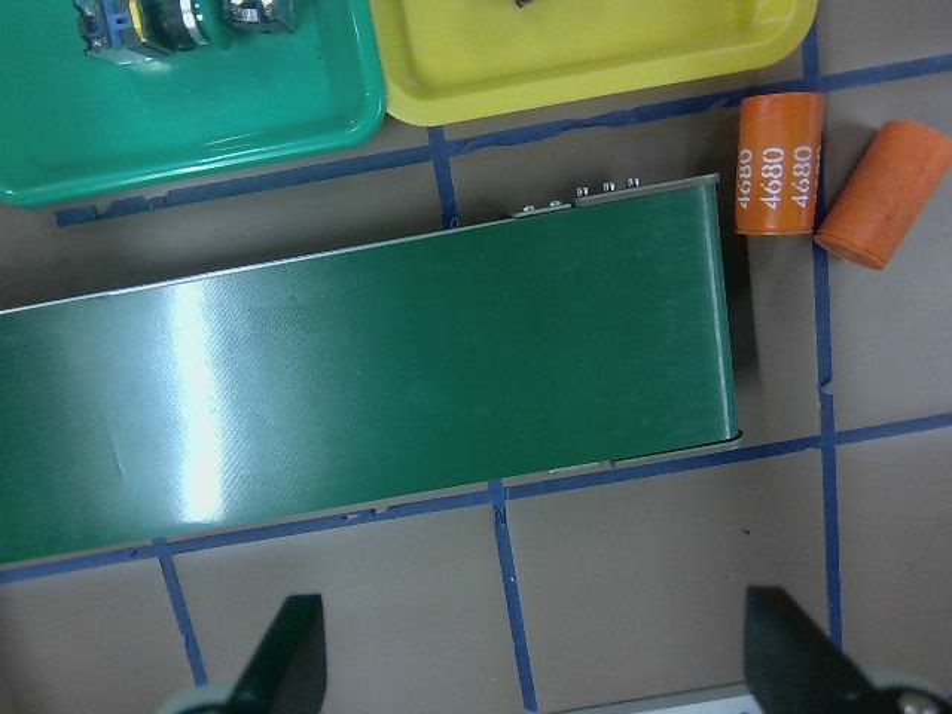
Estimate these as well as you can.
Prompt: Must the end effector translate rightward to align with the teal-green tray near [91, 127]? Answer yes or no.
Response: No.

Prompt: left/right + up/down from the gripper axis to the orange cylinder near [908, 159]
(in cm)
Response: Right by 24.6 cm, up by 14.8 cm.

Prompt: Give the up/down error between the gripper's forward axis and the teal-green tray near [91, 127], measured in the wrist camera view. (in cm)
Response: Up by 16.9 cm.

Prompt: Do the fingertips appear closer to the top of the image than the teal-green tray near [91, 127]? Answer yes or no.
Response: No.

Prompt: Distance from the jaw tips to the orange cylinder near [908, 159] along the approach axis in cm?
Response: 27.5 cm.

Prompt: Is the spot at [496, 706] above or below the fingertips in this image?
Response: Below.

